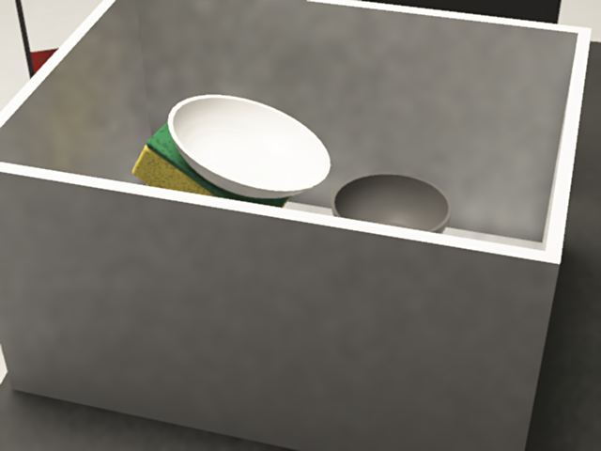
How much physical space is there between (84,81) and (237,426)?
0.305 metres

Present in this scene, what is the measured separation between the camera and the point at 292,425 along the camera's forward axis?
0.782 metres

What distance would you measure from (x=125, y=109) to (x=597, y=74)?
571mm

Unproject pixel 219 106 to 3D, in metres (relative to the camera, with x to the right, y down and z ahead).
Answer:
(-0.065, -0.095, 0.847)

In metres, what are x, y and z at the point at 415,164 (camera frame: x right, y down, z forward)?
(0.105, -0.055, 0.968)

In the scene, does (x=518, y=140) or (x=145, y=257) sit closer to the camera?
(x=145, y=257)

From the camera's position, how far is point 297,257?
2.232 feet

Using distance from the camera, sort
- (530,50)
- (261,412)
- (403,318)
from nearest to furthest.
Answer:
(403,318)
(261,412)
(530,50)

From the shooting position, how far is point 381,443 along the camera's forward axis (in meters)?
0.768

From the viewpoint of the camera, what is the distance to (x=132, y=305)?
0.750m

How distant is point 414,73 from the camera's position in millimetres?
911

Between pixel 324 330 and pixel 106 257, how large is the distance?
157 millimetres

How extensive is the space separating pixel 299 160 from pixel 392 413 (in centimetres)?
21.6

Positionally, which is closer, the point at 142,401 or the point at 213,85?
the point at 142,401

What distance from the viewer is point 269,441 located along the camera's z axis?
801mm

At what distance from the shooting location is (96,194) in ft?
2.278

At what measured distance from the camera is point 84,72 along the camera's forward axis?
2.838 ft
